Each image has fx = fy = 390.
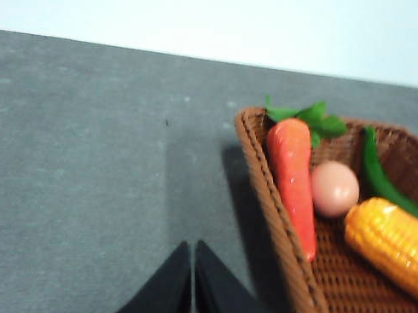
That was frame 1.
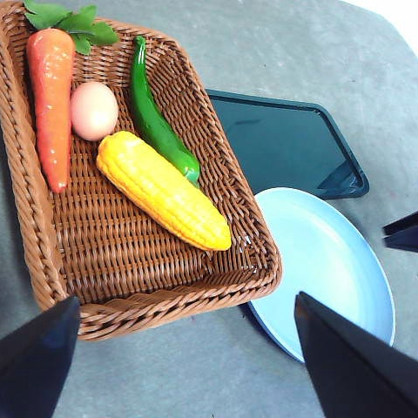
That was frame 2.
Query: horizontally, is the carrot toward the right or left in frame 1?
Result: right
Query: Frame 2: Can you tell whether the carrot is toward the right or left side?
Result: left
